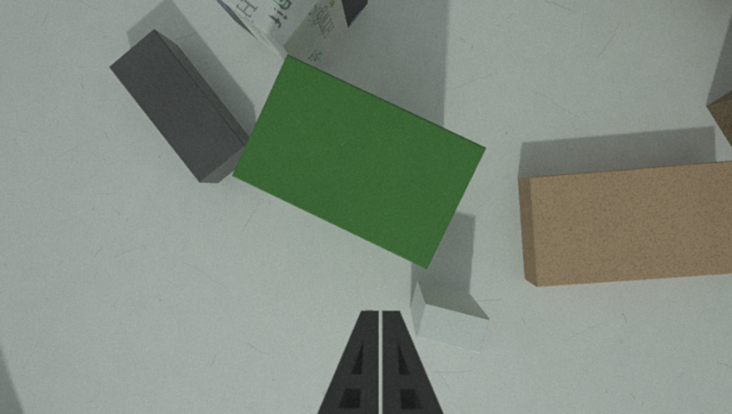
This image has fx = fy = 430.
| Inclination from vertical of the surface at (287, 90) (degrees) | 90 degrees |
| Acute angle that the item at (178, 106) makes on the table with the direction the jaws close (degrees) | 52 degrees |
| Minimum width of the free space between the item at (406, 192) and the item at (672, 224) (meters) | 0.057 m |
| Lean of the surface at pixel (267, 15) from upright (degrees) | 90 degrees |
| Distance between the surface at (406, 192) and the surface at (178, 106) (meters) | 0.197 m |
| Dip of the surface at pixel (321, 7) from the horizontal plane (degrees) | 89 degrees |
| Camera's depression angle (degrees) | 86 degrees |
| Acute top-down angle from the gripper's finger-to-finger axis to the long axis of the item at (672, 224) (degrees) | 5 degrees |
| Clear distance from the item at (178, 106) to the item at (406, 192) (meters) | 0.039 m |
